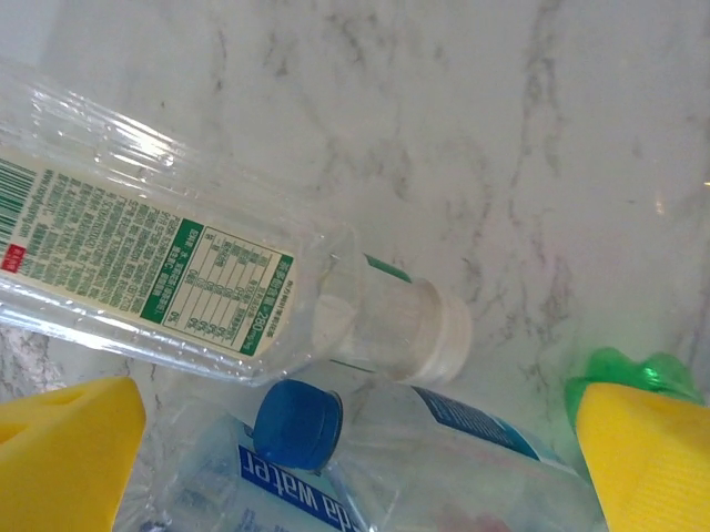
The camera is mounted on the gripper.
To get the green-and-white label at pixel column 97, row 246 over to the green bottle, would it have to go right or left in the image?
Right
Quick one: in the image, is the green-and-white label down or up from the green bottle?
Up
